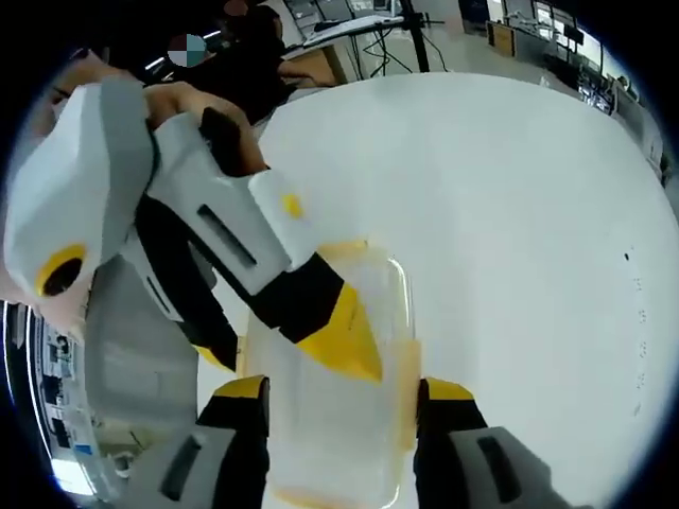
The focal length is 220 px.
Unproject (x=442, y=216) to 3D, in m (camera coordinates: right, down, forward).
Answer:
(0.103, -0.056, 0.204)

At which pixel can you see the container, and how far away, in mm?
(340,423), 165 mm

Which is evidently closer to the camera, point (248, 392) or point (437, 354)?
point (248, 392)

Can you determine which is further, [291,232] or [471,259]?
[471,259]

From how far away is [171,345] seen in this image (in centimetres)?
26.7

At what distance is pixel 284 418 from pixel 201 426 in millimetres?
162

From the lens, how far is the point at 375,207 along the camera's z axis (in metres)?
0.23

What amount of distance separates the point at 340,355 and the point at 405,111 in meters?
0.38

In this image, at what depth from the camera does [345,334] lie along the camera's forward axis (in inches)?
3.01

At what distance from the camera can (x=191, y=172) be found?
49 mm

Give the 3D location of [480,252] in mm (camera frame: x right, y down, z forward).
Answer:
(129, -18, 179)

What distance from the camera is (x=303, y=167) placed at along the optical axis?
301mm

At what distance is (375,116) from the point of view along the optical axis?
30.4 cm

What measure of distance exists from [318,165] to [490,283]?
261 mm

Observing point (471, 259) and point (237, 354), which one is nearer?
point (237, 354)

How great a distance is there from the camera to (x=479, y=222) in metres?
0.19

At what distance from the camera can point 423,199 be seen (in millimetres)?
218

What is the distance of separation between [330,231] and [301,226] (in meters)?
0.18
